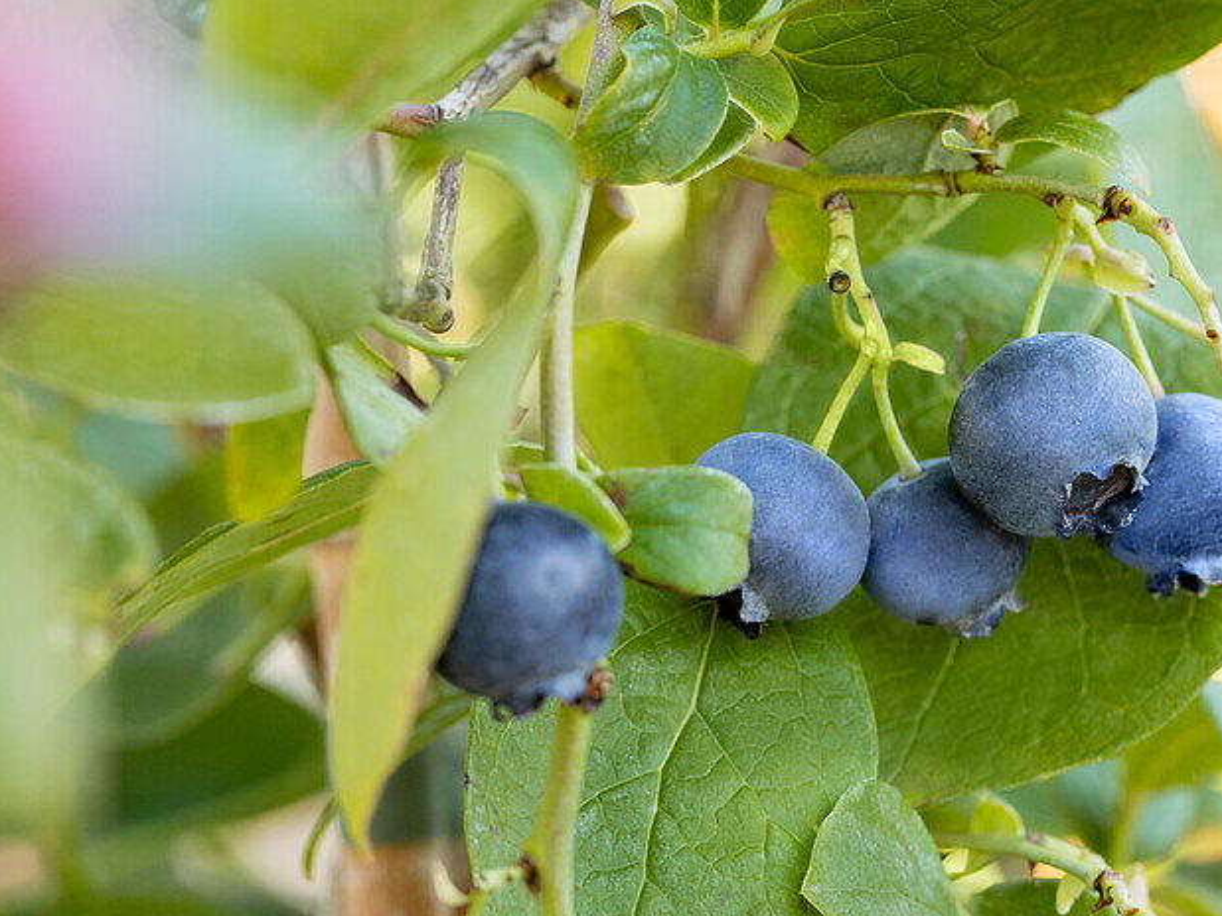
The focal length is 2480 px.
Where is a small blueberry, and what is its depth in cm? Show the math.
Pixel: (940, 555)
Opposite edges: (877, 488), (999, 620)
Span in pixels = sqrt((999 - 877)**2 + (620 - 488)**2) = 180 px
Physical span ~ 1.4 cm
Depth = focal length * physical span / span in pixels = 2480 * 1.4 / 180 = 19.3 cm
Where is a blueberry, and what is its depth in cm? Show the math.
Pixel: (535, 609)
Opposite edges: (502, 709), (567, 514)
Span in pixels = sqrt((567 - 502)**2 + (709 - 514)**2) = 206 px
Physical span ~ 1.3 cm
Depth = focal length * physical span / span in pixels = 2480 * 1.3 / 206 = 15.7 cm
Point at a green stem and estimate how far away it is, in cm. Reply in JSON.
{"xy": [1049, 194], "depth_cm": 19.4}
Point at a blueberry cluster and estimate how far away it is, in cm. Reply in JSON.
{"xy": [960, 524], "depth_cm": 19.8}
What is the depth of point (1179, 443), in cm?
20.4
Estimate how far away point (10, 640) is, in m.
0.114
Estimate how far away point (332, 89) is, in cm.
13.8
